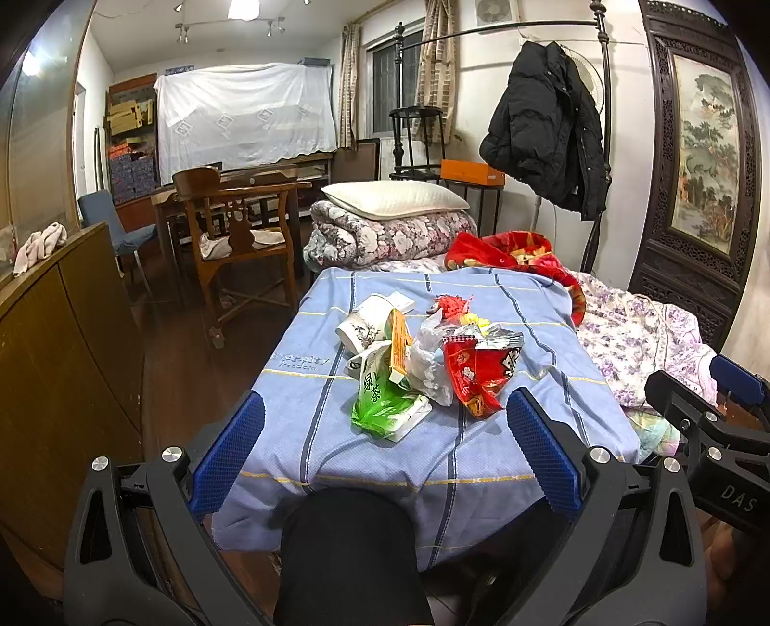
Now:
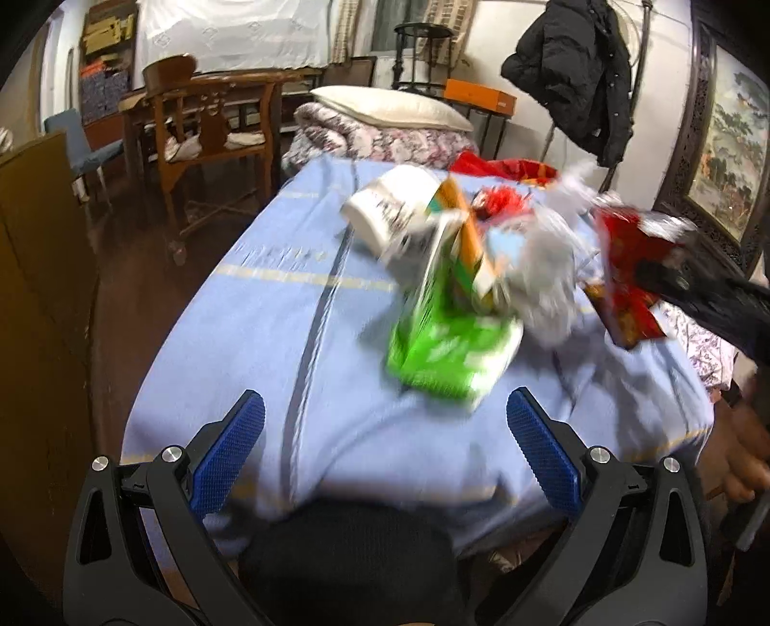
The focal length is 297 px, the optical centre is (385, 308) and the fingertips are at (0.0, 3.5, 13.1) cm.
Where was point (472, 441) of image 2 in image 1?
[395, 456]
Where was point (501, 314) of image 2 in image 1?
[412, 392]
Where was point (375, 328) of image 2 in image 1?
[351, 402]
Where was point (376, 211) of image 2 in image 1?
[354, 333]
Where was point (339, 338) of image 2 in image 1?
[332, 408]
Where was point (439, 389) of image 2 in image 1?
[376, 430]
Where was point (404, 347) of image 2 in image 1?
[359, 411]
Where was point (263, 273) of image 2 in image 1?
[291, 374]
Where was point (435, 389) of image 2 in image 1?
[375, 430]
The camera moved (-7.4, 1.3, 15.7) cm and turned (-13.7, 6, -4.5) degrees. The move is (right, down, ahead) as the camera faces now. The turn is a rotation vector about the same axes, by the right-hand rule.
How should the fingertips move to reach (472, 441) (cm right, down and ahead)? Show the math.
In image 1: (395, 456)
Lens distortion: too large to triangulate
Estimated depth ≈ 13.4 cm
Right of the camera ≈ 4.4 cm
Down from the camera ≈ 6.7 cm
From the fingertips = (right, down, depth) − fingertips = (4.4, 6.7, 13.4) − (0.0, 3.5, 13.1) = (4.4, 3.2, 0.3) cm
Between the fingers? no
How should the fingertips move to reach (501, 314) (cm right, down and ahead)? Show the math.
In image 1: (412, 392)
Lens distortion: small
Corrected for the turn = (412, 392) rotated by (13.7, -6, 4.5) degrees = (377, 319)
Parallax in x = 377 − 501 = -124 px
Pixels from centre = 377 − 385 = -8 px
Depth = (focal length × move right − pixels from centre × move ahead) ÷ parallax = (297 × (-7.4) − (-8) × 15.7) ÷ (-124) = (-2197.8 − (-125.6)) ÷ (-124) = -2072.2 ÷ (-124) = 16.7 cm
Right of the camera ≈ 6.9 cm
Down from the camera ≈ 0.4 cm
From the fingertips = (right, down, depth) − fingertips = (6.9, 0.4, 16.7) − (0.0, 3.5, 13.1) = (6.9, -3.1, 3.6) cm
Between the fingers? no
